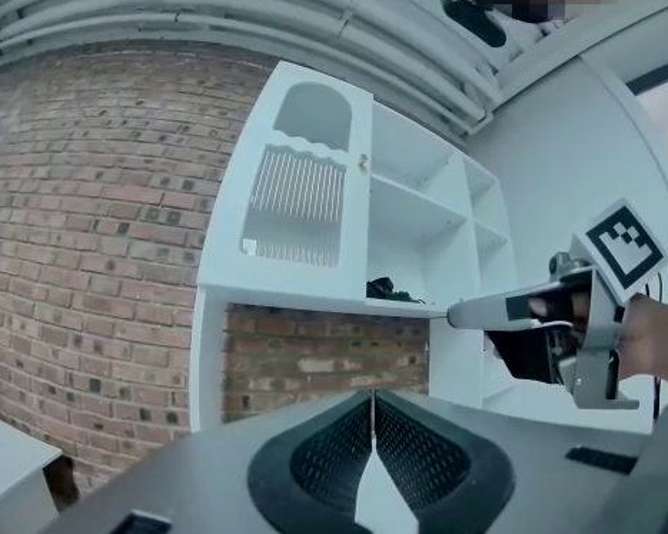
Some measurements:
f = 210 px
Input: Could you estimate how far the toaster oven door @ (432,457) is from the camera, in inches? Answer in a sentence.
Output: No toaster oven door in view, so I can't say.
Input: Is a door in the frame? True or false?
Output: true
